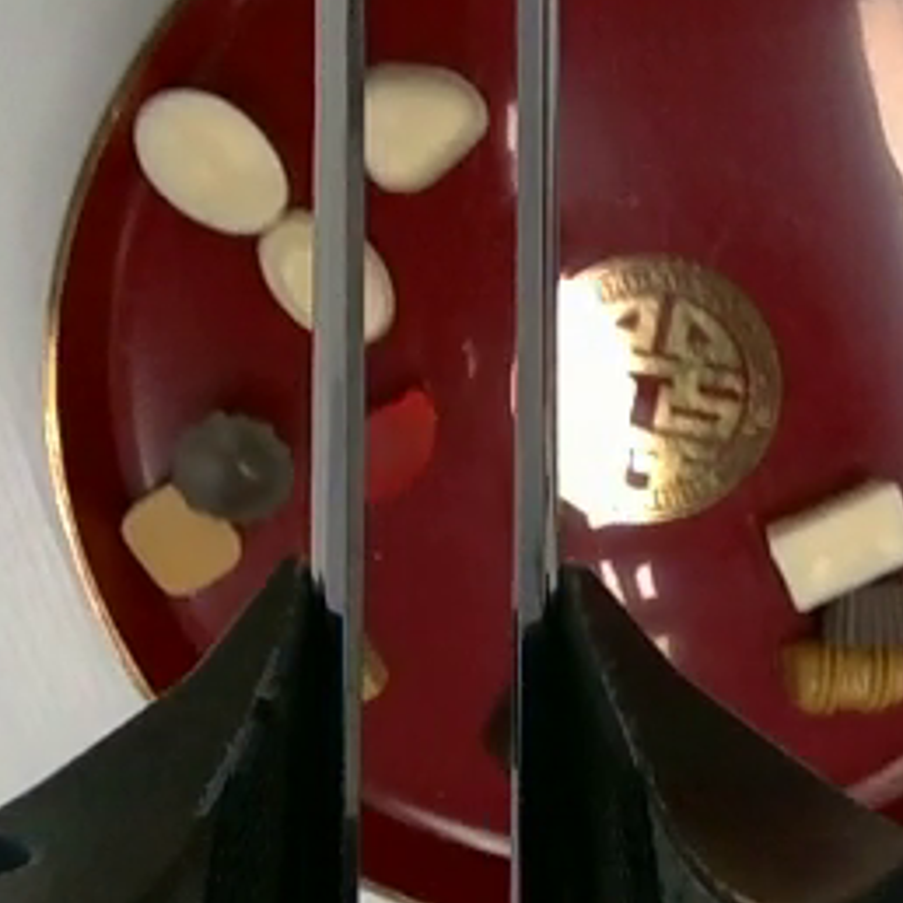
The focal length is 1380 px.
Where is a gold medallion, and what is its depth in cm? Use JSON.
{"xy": [666, 365], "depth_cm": 36.0}
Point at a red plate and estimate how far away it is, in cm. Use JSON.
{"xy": [778, 138], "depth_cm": 34.7}
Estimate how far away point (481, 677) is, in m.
0.380
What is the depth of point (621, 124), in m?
0.346
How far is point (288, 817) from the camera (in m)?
0.100
